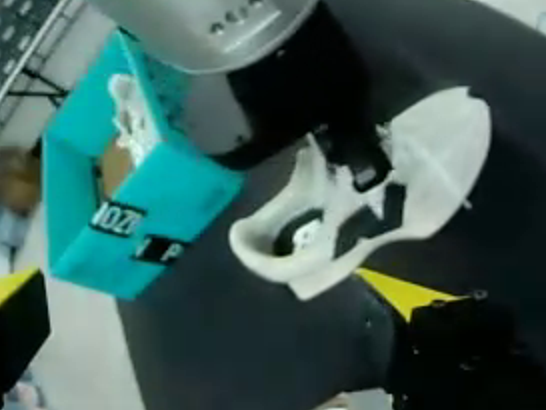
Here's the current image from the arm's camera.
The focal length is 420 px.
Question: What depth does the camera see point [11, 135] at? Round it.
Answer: Approx. 316 centimetres.

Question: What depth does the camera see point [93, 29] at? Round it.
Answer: Approx. 292 centimetres.

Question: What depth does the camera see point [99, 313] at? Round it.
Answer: Approx. 205 centimetres.

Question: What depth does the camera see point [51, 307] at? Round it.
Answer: Approx. 240 centimetres.

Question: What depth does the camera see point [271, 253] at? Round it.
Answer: Approx. 44 centimetres.

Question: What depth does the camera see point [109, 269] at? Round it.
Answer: Approx. 59 centimetres.

